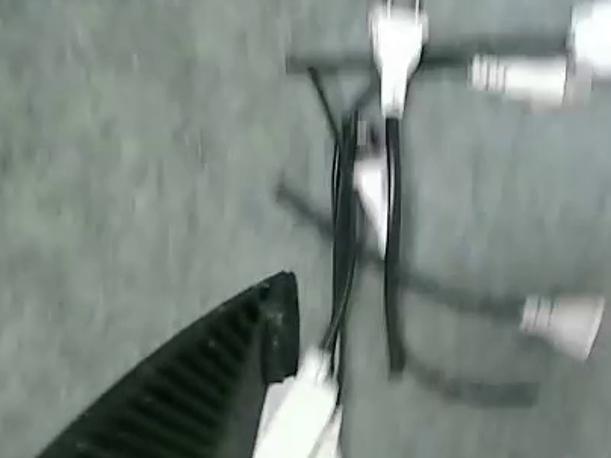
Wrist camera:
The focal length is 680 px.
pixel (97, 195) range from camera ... 0.274 m
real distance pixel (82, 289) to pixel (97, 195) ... 0.038 m
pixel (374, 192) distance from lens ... 0.294 m
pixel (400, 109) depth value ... 0.291 m
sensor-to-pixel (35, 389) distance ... 0.282 m
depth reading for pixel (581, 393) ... 0.333 m
